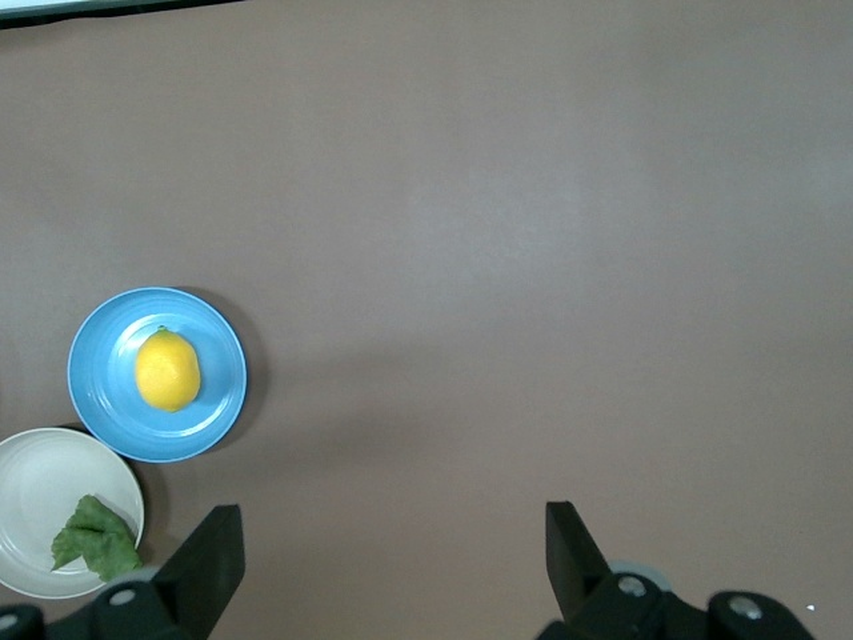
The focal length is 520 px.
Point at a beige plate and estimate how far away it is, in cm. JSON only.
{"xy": [40, 488], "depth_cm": 58.7}
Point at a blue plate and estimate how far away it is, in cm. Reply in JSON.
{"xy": [220, 388], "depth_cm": 58.4}
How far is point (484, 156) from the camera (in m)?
0.585
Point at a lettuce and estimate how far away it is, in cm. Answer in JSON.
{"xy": [95, 538], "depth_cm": 57.6}
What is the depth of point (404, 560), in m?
0.612
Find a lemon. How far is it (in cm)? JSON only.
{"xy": [168, 371], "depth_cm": 53.1}
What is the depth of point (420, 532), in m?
0.610
